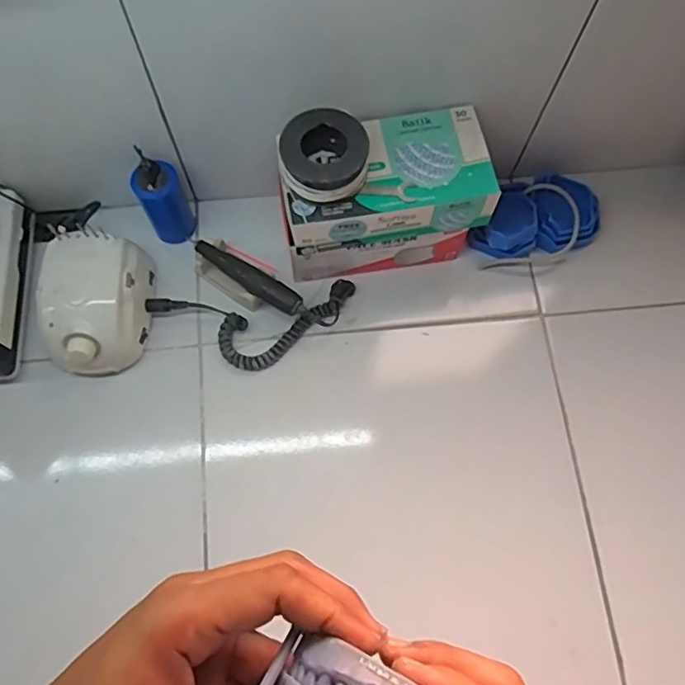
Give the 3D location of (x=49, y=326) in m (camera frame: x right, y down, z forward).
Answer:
(-0.301, -0.017, 0.613)

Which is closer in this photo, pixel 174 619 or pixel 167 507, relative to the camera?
pixel 174 619

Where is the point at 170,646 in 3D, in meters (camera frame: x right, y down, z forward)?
(-0.069, 0.122, 0.240)

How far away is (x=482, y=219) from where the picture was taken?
2.061 ft

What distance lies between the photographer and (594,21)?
0.69m

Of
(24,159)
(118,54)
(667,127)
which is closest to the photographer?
(118,54)

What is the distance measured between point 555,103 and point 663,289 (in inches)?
10.28

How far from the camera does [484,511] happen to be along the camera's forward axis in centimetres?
65.6

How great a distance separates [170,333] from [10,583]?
33.4 cm

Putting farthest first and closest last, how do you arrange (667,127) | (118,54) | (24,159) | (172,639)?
(667,127) > (24,159) > (118,54) > (172,639)

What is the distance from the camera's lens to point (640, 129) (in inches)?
28.90

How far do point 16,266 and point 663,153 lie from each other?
2.551 ft

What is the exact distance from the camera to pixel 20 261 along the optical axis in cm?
65.8

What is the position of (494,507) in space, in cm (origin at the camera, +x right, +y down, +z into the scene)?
(16.7, 18.0, 65.3)

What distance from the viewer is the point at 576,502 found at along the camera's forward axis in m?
0.63

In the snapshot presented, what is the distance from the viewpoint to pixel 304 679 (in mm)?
246

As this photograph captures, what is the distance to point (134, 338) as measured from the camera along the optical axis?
64.5cm

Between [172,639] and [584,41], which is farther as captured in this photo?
[584,41]

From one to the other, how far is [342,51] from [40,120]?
33.7 cm

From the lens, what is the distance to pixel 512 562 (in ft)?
2.07

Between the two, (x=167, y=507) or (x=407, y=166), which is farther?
(x=167, y=507)

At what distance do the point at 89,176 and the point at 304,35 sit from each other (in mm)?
288

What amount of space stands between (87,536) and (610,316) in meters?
0.69
